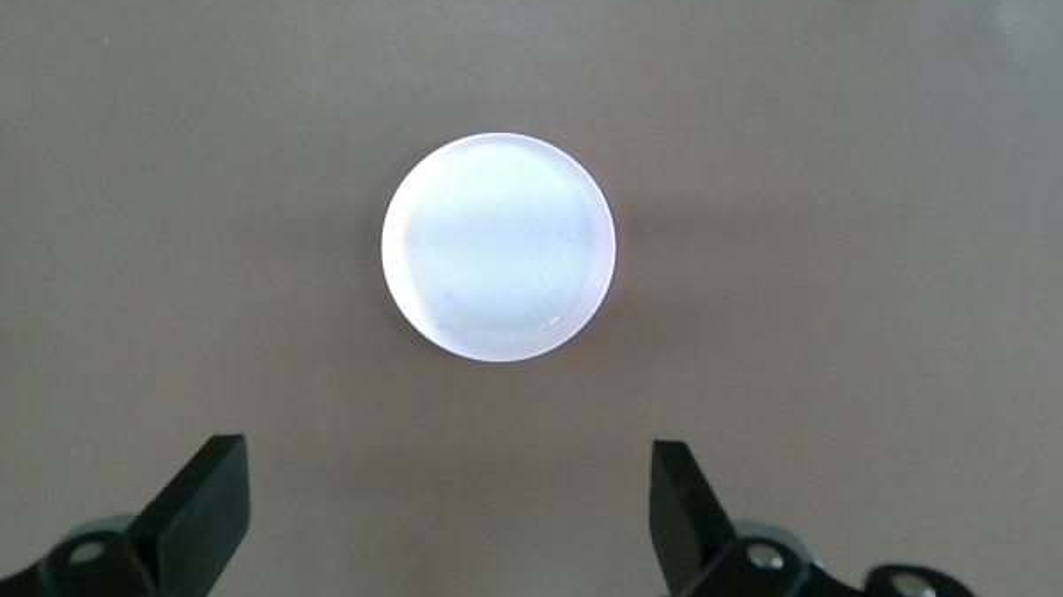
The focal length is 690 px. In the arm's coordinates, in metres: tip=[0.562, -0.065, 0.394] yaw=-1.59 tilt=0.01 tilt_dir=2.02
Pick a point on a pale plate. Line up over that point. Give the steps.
Pale plate: at (496, 243)
Where the gripper would land: (485, 223)
Gap right in the picture ~ 0.009 m
Gap up in the picture ~ -0.017 m
Picture right, in the arm's axes = (cos(yaw), sin(yaw)) = (cos(-1.59), sin(-1.59)) = (-0.019, -1.000)
Picture up, in the arm's axes = (-sin(yaw), cos(yaw)) = (1.000, -0.019)
Move = gap right * picture right + gap up * picture up = 0.009 * (-0.019, -1.000) + (-0.017) * (1.000, -0.019) = (-0.017, -0.009) m
New position = tip + move = (0.562, -0.065) + (-0.017, -0.009) = (0.545, -0.074) m
Distance to move = sqrt((-0.017)**2 + (-0.009)**2) = 0.019 m
Lined up before moving (within 0.02 m)? 0.019 < 0.02, so yes
